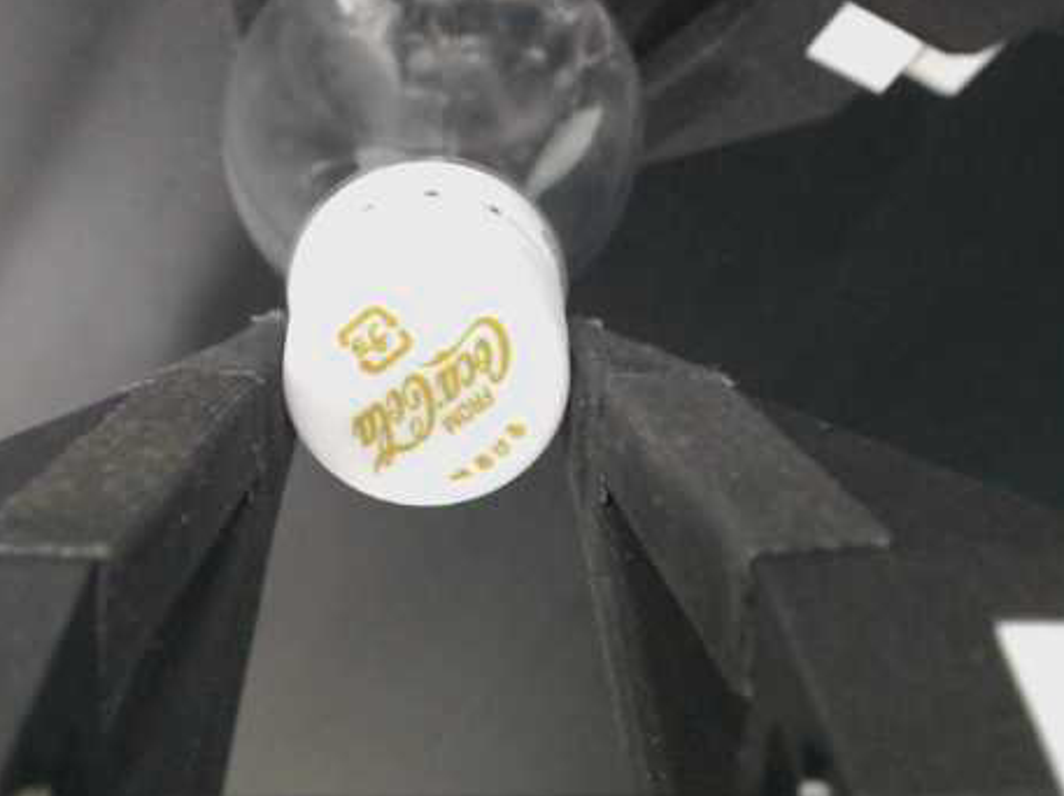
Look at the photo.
**Question:** What's the white bottle cap's width in cm?
**Answer:** approx. 2.8 cm

